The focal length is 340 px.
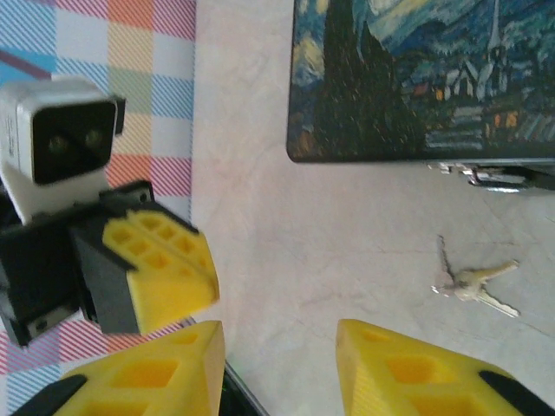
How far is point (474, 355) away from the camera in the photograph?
0.701ft

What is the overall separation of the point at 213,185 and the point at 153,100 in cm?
27.2

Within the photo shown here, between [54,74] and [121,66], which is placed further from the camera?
[121,66]

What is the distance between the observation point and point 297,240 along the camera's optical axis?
38.5 cm

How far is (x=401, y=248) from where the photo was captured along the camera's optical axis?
262 millimetres

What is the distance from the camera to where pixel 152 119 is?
736 millimetres

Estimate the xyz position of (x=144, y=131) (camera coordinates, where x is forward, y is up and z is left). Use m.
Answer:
(0.730, 0.168, 0.278)

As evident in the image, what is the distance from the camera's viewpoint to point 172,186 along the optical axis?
77.3cm

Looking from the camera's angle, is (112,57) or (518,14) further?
(112,57)

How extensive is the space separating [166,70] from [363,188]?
0.61 meters

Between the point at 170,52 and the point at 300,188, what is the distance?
544 millimetres

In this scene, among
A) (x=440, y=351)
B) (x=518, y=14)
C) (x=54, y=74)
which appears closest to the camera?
(x=440, y=351)

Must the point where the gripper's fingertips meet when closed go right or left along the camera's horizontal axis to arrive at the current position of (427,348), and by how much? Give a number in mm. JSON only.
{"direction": "right", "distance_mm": 31}

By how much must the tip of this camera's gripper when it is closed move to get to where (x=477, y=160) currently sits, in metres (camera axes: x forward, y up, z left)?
(0.036, 0.053, -0.076)

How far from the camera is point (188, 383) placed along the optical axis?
62 mm

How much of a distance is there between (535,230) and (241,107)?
16.21 inches

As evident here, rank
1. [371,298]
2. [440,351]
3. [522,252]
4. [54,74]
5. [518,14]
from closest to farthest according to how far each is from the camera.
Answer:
[440,351]
[518,14]
[522,252]
[371,298]
[54,74]

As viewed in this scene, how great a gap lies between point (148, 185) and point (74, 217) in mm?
63

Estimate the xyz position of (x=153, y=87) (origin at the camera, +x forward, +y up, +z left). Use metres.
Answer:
(0.729, 0.261, 0.259)

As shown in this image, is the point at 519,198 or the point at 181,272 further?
the point at 519,198

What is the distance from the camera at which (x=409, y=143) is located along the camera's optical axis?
15.4cm

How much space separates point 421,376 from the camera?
2.83 inches

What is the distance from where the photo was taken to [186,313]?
6.37 inches

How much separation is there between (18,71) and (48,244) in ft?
2.06

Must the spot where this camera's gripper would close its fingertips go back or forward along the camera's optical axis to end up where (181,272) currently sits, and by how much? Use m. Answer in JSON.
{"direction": "forward", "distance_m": 0.067}

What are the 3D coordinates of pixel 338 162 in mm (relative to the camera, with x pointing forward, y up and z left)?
(197, 27, -38)

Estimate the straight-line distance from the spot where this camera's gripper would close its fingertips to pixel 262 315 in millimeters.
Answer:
381
